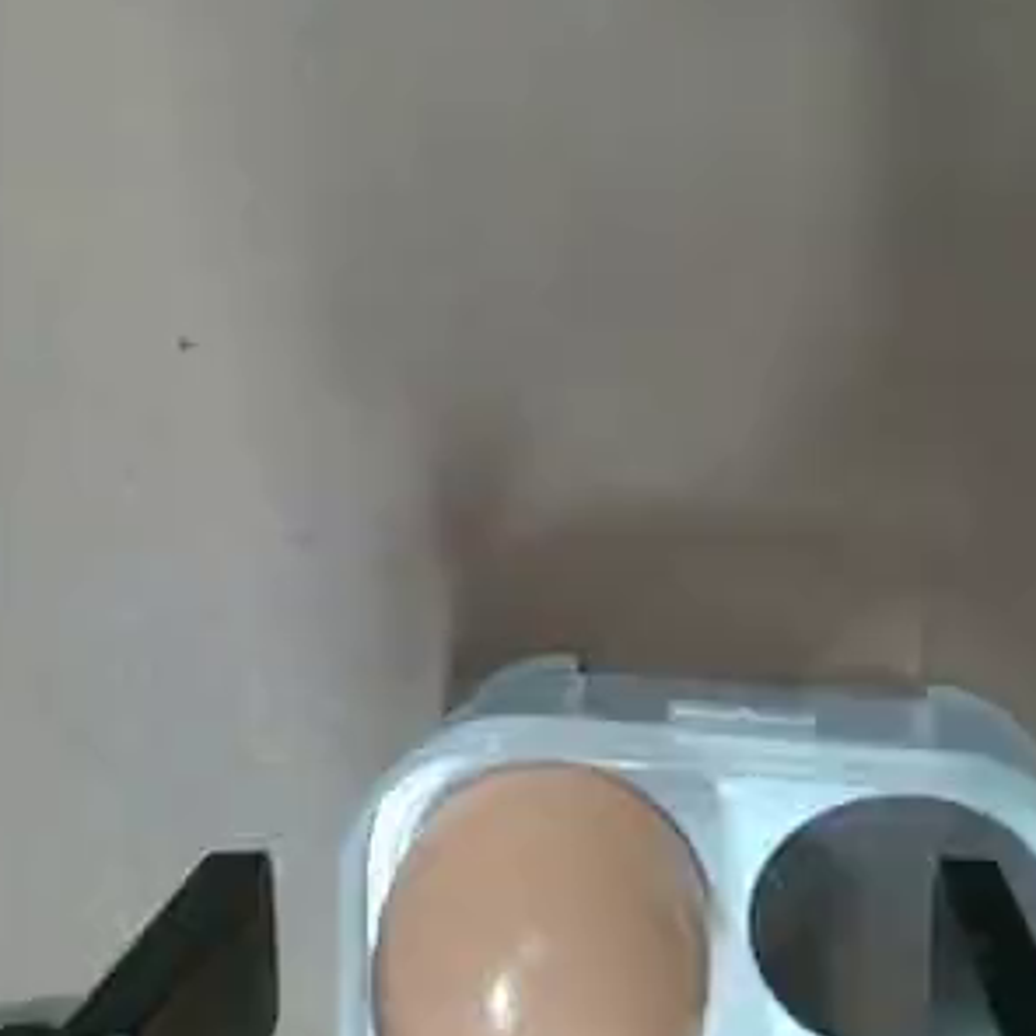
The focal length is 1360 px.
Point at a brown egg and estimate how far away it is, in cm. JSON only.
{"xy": [540, 957], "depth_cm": 15.4}
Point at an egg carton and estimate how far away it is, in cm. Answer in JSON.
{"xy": [764, 771], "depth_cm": 17.0}
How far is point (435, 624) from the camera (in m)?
0.20
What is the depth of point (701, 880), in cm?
17.3
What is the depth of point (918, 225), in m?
0.19
